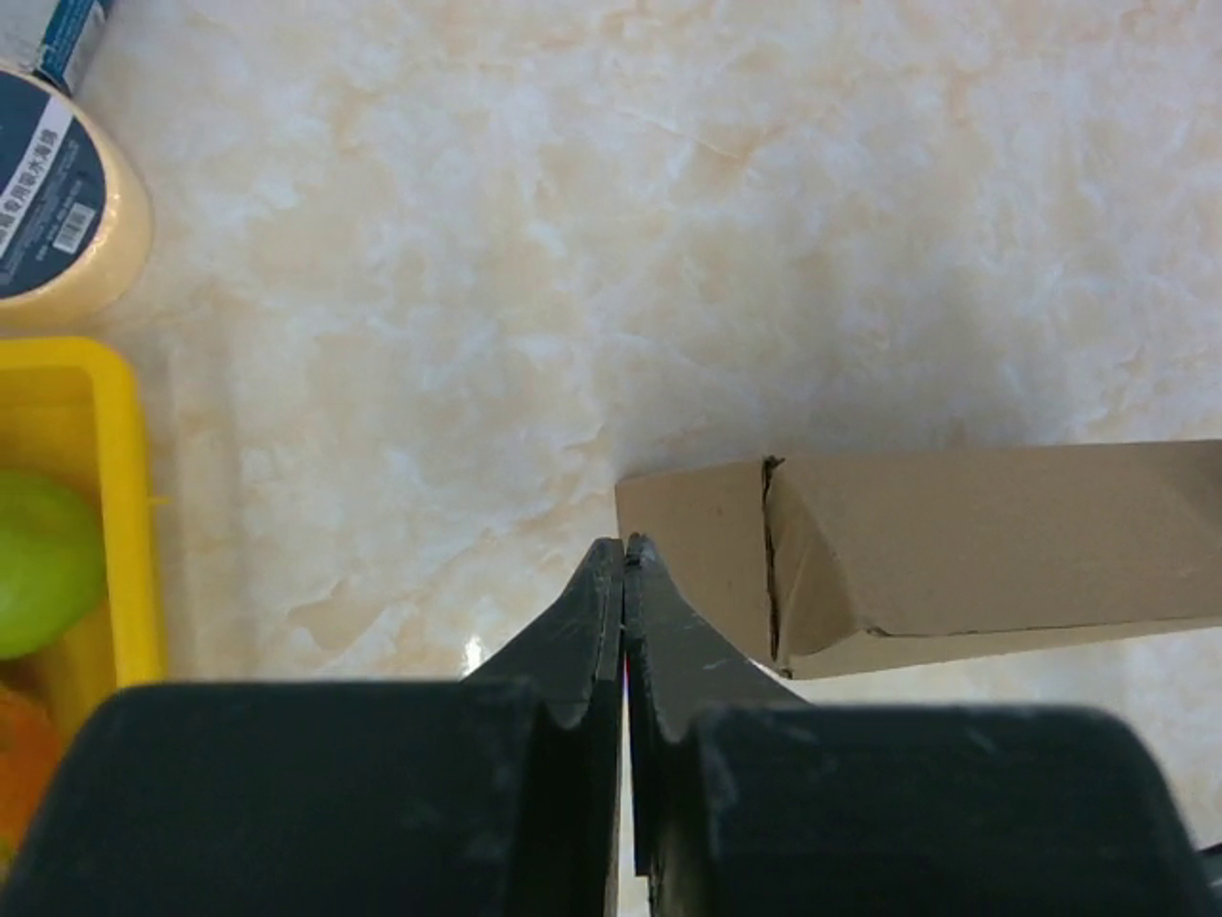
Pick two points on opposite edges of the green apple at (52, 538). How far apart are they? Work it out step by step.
True size ≈ 6.2 cm
Opposite edges: (52, 480), (52, 640)
Apparent size = 640 - 480 = 160 px
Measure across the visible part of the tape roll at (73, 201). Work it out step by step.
True size ≈ 8.6 cm
Opposite edges: (75, 106), (75, 318)
Apparent size = 318 - 106 = 212 px
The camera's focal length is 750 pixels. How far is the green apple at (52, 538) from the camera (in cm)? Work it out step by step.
Depth = focal length * true size / apparent size = 750 * 6.2 / 160 = 29.1 cm
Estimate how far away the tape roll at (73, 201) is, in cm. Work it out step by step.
Depth = focal length * true size / apparent size = 750 * 8.6 / 212 = 30.4 cm
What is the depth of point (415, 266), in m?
0.367
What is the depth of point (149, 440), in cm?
33.3
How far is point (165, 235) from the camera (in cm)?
34.1
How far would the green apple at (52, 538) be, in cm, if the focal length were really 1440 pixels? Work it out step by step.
Depth = focal length * true size / apparent size = 1440 * 6.2 / 160 = 55.8 cm
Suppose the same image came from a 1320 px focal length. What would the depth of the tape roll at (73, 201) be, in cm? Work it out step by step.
Depth = focal length * true size / apparent size = 1320 * 8.6 / 212 = 53.5 cm
